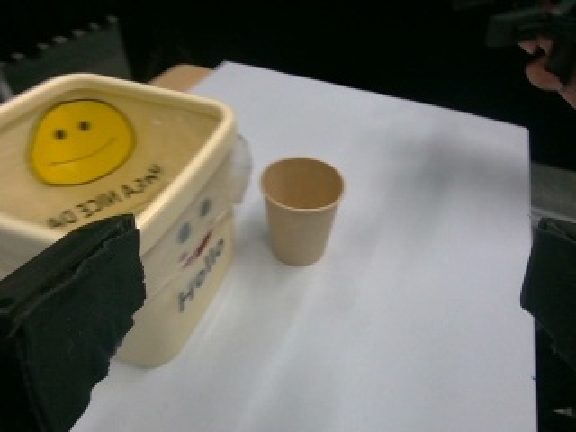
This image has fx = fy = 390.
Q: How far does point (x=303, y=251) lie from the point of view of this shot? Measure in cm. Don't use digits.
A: thirty-five centimetres
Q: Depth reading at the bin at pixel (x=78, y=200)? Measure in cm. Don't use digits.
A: thirty-five centimetres
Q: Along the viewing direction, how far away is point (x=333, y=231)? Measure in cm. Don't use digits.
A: forty-one centimetres
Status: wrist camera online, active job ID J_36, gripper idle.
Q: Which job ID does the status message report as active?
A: J_36
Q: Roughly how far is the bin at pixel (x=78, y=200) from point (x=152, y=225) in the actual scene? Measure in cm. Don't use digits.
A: eighteen centimetres
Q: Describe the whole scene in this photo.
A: A plain brown cup stands on a white tabletop next to a cream-coloured plastic container decorated with smiling faces and lettering. Dark gripper jaws reach in from the left and right edges, and the background is mostly black.
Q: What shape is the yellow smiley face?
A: Round, like a circle
